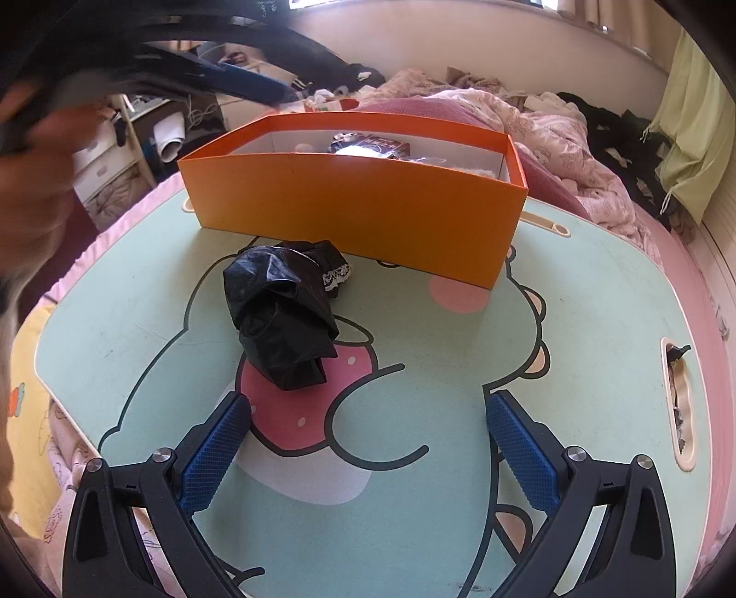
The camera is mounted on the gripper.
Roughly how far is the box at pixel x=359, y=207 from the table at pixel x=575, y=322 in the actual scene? Straight line: 16.0 centimeters.
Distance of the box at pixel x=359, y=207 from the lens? The camera is 16.1 centimeters from the box at pixel x=359, y=207.
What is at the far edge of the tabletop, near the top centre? It is an open orange box with a white interior and some items inside.
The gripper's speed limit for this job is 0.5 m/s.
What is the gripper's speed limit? The gripper's speed limit is 0.5 m/s.
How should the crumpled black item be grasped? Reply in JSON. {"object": "crumpled black item", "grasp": "pinch the bunched middle from above", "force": "gentle", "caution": "it may be soft and change shape when lifted"}
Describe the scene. A light teal table with a cartoon print holds an open box and a crumpled black item, with two gripper fingers in the foreground. Behind it is a bed with rumpled pink bedding and dark fabric. A blurred hand holding a dark device with a blue part is at the upper left.
